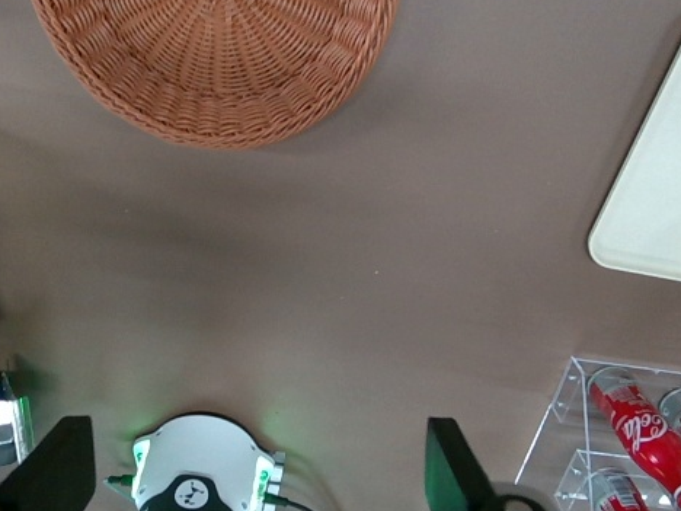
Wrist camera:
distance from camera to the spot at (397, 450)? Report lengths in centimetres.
76.0
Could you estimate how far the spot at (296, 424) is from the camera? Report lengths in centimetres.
73.4
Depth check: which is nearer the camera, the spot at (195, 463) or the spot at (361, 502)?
spot at (195, 463)
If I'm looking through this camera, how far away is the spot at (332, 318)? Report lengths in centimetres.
65.4
